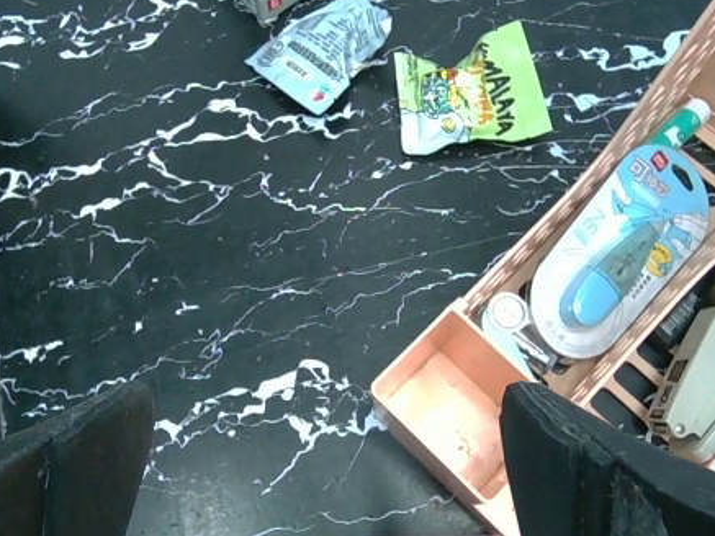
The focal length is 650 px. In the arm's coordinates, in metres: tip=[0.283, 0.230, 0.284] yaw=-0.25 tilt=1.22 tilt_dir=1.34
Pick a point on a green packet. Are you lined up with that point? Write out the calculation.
Green packet: at (486, 98)
Spot straight below the gripper: (355, 488)
Gap right in the picture ~ 0.094 m
Gap up in the picture ~ 0.265 m
Picture right, in the arm's axes = (cos(yaw), sin(yaw)) = (cos(-0.25), sin(-0.25)) = (0.969, -0.247)
Picture up, in the arm's axes = (-sin(yaw), cos(yaw)) = (0.247, 0.969)
Move = gap right * picture right + gap up * picture up = 0.094 * (0.969, -0.247) + 0.265 * (0.247, 0.969) = (0.157, 0.234) m
Goal = tip + move = (0.283, 0.230) + (0.157, 0.234) = (0.440, 0.464) m
Length of the move = sqrt(0.157**2 + 0.234**2) = 0.282 m
Lined up (within 0.02 m)? 0.282 >= 0.02, so no
